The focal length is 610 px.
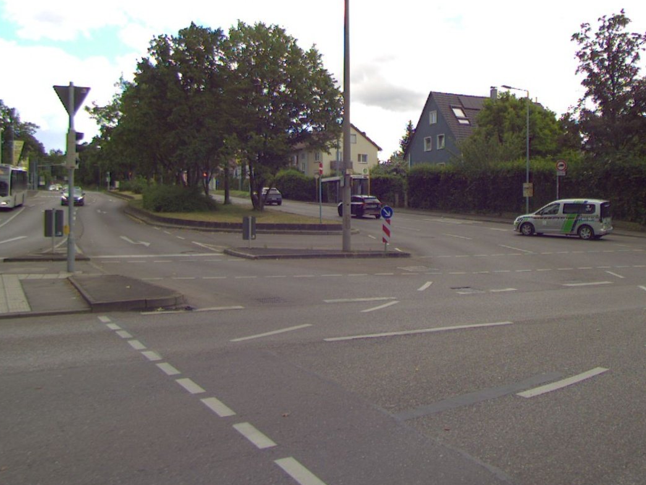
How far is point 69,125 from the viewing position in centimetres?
1380

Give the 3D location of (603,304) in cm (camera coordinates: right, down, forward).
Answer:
(465, 98, 1005)

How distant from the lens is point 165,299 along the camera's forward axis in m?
10.3

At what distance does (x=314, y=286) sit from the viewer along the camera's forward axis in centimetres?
1190

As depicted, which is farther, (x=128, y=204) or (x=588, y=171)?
(x=128, y=204)

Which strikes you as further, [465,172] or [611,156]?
[465,172]

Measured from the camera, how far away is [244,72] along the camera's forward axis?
120 feet

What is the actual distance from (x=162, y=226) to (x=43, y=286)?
61.0 ft

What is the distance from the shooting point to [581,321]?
8403mm

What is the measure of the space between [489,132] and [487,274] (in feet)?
105

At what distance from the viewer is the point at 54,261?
15077mm

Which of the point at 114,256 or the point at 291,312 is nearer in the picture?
the point at 291,312

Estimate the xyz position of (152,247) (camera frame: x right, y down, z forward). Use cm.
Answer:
(-542, 13, 1960)

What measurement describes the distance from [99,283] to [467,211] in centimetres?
3370

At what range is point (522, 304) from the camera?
9.88m

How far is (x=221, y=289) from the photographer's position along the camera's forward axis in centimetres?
1127

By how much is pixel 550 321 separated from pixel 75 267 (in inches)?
411

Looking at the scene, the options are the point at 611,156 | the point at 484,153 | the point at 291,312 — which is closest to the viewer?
the point at 291,312

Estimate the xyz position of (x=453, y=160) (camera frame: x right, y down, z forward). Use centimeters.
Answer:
(1025, -621, 4726)

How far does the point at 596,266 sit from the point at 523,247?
5372 millimetres

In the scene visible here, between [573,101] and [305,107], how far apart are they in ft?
54.4

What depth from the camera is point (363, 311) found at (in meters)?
9.18

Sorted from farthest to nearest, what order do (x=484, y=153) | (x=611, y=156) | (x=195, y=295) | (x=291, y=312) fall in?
(x=484, y=153)
(x=611, y=156)
(x=195, y=295)
(x=291, y=312)
